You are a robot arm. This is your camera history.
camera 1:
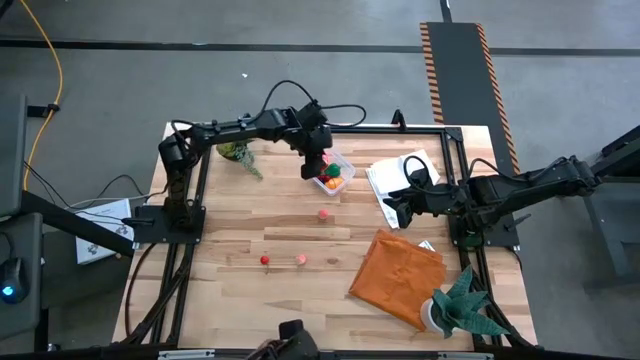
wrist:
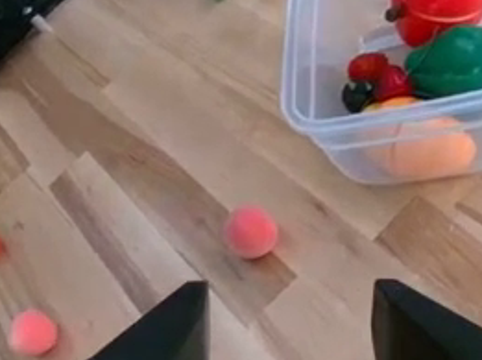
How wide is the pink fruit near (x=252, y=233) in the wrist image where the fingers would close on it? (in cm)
About 3.1 cm.
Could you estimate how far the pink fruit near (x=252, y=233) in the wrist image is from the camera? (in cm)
About 36.3 cm.
